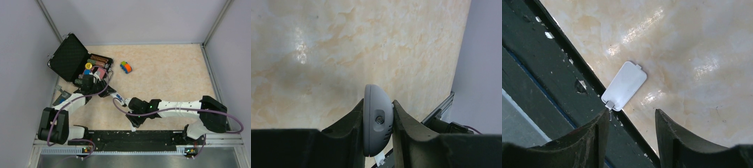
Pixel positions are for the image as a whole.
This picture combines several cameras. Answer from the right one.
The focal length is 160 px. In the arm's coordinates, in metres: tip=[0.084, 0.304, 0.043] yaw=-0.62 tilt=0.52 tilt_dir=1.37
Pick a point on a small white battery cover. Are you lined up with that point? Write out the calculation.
Small white battery cover: at (624, 86)
Spot straight below the gripper: (639, 97)
Error right in the picture ≈ -0.017 m
Error up in the picture ≈ 0.013 m
Picture right, in the arm's axes = (cos(yaw), sin(yaw)) = (cos(-0.62), sin(-0.62)) = (0.814, -0.581)
Picture up, in the arm's axes = (-sin(yaw), cos(yaw)) = (0.581, 0.814)
Move = error right × picture right + error up × picture up = -0.017 × (0.814, -0.581) + 0.013 × (0.581, 0.814) = (-0.006, 0.020) m
Target = tip + move = (0.084, 0.304) + (-0.006, 0.020) = (0.078, 0.324) m
Length of the move = √((-0.006)² + 0.020²) = 0.021 m
Lined up (within 0.02 m)? 0.021 ≥ 0.02, so no
